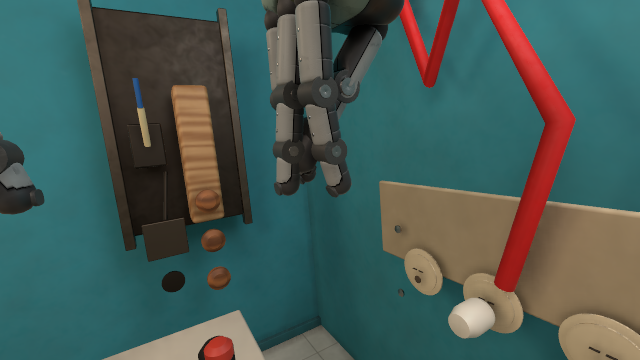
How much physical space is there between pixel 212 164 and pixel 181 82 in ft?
1.33

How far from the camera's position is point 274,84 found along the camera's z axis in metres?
0.19

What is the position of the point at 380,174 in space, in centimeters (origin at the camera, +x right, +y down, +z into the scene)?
(26.5, -2.4, 124.0)

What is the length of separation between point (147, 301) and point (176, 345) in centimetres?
89.1

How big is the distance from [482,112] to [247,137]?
1241 millimetres

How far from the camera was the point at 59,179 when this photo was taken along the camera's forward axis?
1.27 m

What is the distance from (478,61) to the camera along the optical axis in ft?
2.65

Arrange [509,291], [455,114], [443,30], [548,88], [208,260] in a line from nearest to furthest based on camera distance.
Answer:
1. [548,88]
2. [509,291]
3. [443,30]
4. [455,114]
5. [208,260]

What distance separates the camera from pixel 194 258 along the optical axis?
5.199ft

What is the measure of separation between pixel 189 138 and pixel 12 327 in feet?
3.73

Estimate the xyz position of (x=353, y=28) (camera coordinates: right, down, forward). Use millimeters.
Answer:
(23, -103, 192)

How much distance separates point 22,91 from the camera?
119.3 cm

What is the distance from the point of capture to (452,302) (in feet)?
3.31

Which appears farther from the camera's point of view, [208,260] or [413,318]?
[208,260]

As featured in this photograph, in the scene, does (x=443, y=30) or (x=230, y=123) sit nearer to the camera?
(x=443, y=30)

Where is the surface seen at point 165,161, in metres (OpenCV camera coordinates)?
(-0.658, -0.079, 1.208)

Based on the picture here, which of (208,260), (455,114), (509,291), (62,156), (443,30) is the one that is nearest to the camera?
(509,291)

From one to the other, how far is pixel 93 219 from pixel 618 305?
1828 mm

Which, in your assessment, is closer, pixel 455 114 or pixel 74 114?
pixel 455 114

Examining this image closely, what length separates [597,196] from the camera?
0.63 metres

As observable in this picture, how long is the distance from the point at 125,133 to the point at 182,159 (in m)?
0.25

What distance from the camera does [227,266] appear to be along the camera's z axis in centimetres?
167.9

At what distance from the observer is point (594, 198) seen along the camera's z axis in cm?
63.3
